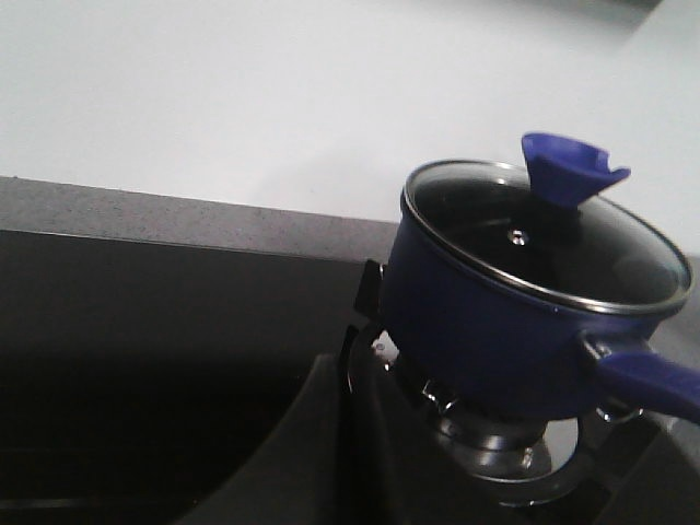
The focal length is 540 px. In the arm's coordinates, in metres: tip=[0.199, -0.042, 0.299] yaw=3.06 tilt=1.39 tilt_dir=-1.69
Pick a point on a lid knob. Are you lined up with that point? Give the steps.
Lid knob: at (567, 168)
Spot straight below the gripper: below the picture
Error right in the picture ≈ 0.116 m
Error up in the picture ≈ 0.176 m
Picture right, in the arm's axes = (cos(yaw), sin(yaw)) = (cos(3.06), sin(3.06)) = (-0.997, 0.082)
Picture up, in the arm's axes = (-sin(yaw), cos(yaw)) = (-0.082, -0.997)
Move = error right × picture right + error up × picture up = 0.116 × (-0.997, 0.082) + 0.176 × (-0.082, -0.997) = (-0.130, -0.166) m
New position = tip + move = (0.199, -0.042) + (-0.130, -0.166) = (0.069, -0.208) m
Distance to move = √((-0.130)² + (-0.166)²) = 0.211 m
Lined up (within 0.02 m)? 0.211 ≥ 0.02, so no
